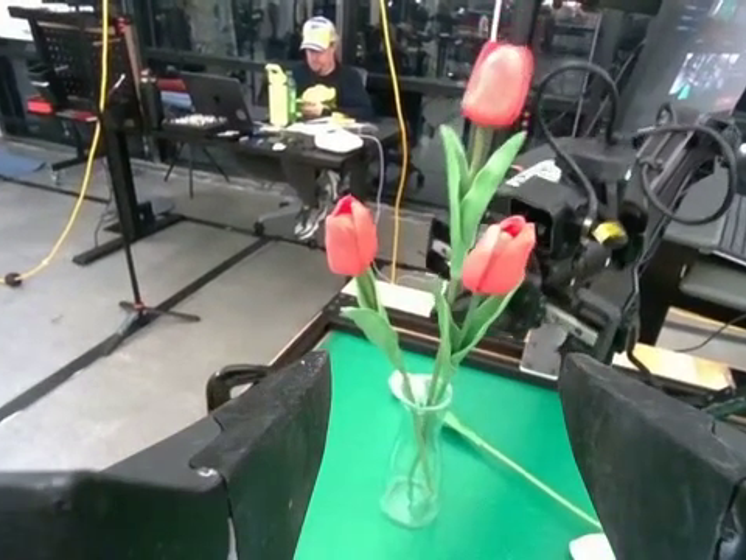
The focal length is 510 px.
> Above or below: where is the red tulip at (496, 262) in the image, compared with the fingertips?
Above.
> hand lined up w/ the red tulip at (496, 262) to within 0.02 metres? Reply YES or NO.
NO.
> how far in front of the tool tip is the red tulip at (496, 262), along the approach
~0.156 metres.
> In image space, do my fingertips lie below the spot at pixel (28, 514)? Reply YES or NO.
NO.
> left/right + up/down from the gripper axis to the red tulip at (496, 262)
Right by 0.037 metres, then down by 0.023 metres.
